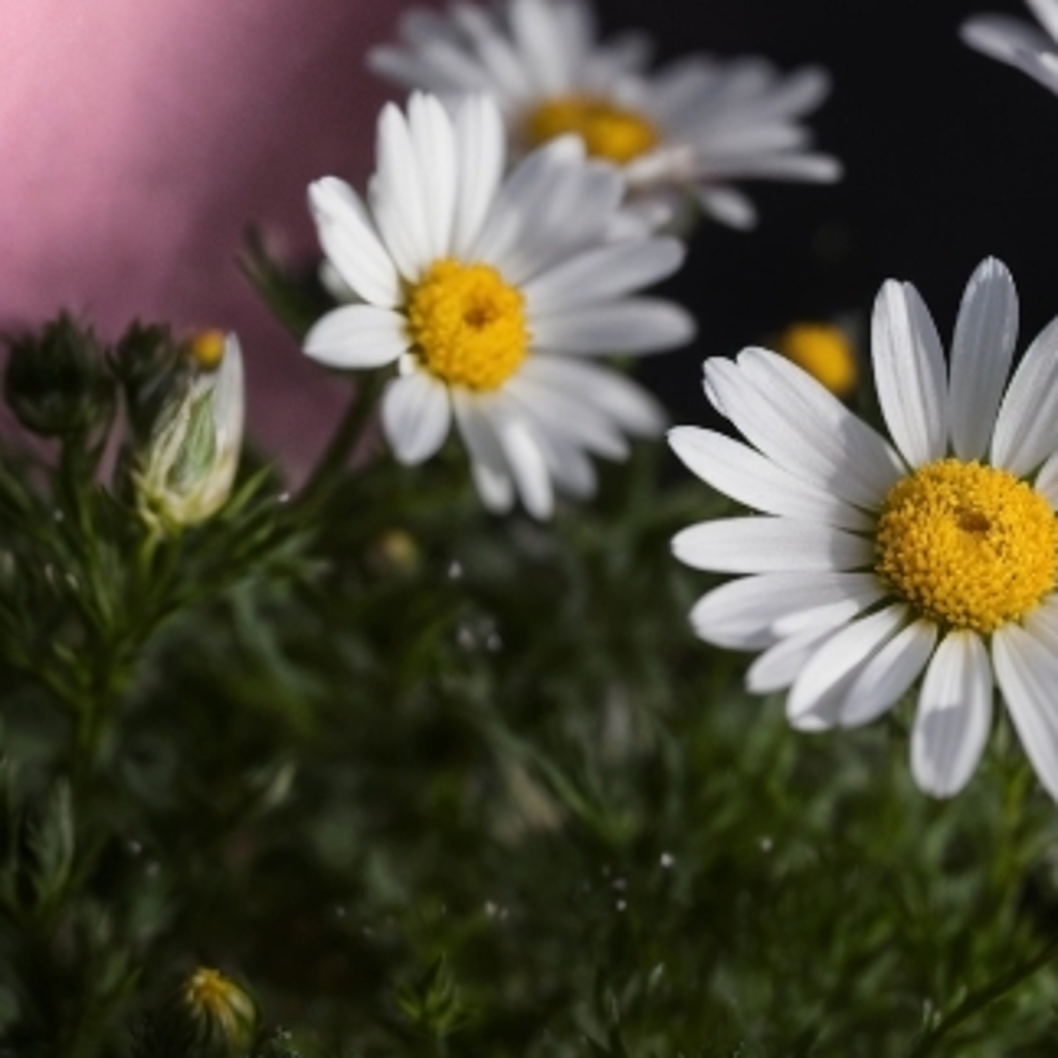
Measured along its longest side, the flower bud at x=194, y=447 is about 0.6 inches.
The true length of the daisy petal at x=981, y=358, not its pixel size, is 0.5 inches.
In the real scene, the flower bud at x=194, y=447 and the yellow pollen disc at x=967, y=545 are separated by 2.2 inches, point to point.
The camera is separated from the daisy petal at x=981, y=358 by 9.3 inches.
